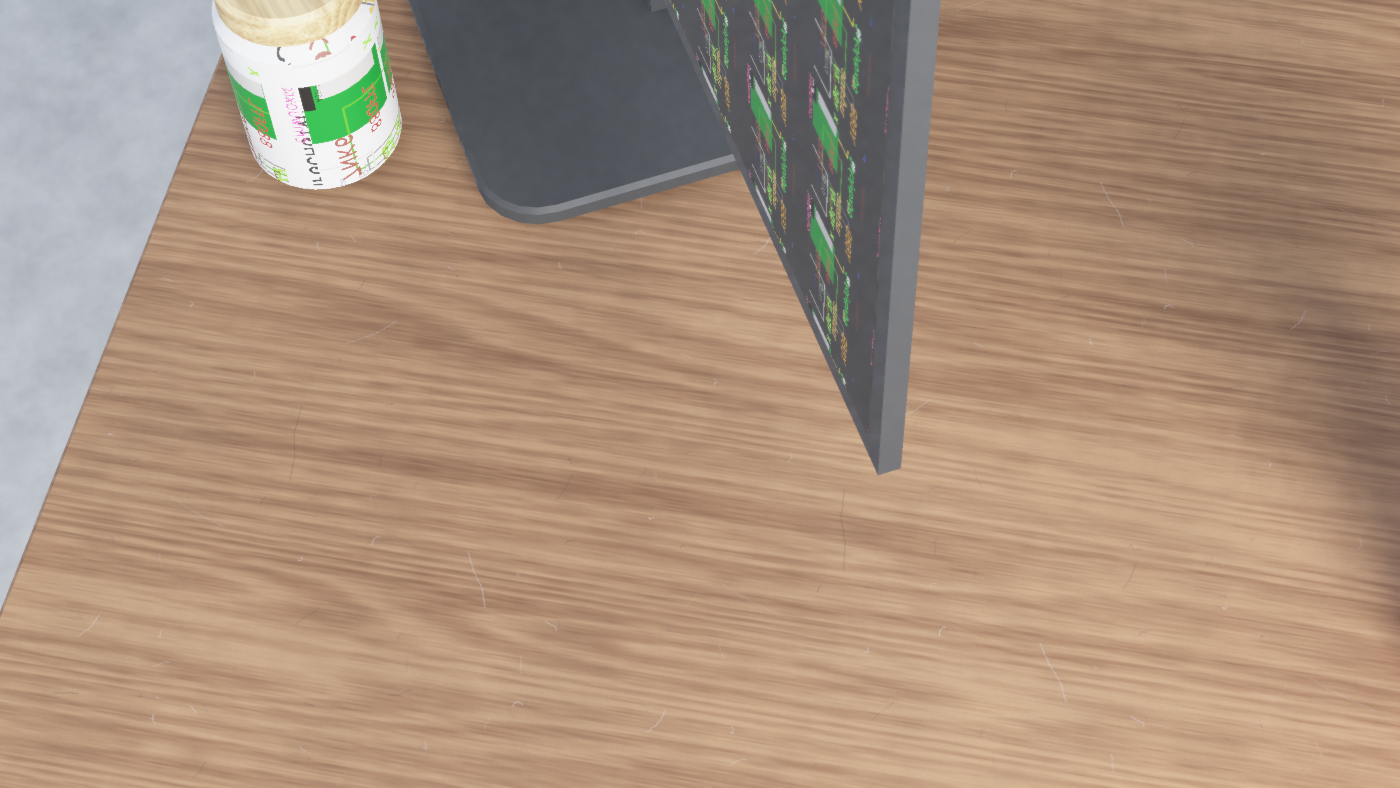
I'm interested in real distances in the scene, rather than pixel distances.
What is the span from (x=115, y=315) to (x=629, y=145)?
3.842ft

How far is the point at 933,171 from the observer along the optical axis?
0.923 metres

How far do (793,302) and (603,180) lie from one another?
9.0 centimetres

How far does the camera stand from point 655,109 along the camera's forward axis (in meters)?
0.931

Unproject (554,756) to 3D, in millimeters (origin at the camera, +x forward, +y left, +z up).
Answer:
(793, 49, -122)

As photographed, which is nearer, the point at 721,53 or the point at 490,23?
the point at 721,53

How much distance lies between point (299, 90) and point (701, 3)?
161 mm

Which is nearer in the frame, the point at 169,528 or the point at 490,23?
the point at 169,528

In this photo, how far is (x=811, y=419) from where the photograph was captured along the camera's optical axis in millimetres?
863

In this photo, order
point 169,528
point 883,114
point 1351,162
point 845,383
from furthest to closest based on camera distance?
point 1351,162 > point 169,528 > point 845,383 > point 883,114

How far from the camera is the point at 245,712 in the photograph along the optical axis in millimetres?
805

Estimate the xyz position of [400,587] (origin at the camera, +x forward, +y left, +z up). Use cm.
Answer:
(83.0, 10.5, -6.8)

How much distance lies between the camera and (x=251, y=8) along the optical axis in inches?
33.30

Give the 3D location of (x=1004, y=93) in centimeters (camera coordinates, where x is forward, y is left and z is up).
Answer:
(94.3, -12.2, 12.0)

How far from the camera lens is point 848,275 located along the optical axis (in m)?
0.718

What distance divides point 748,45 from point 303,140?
0.215 m

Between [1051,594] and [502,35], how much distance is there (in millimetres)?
323

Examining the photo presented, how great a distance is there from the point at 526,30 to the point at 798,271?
225mm

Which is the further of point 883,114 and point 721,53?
point 721,53

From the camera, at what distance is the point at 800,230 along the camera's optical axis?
764 millimetres

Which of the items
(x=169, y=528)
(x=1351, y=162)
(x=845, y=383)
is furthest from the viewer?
(x=1351, y=162)

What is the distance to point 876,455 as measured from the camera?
75.6 cm

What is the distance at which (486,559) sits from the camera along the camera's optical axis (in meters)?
0.835
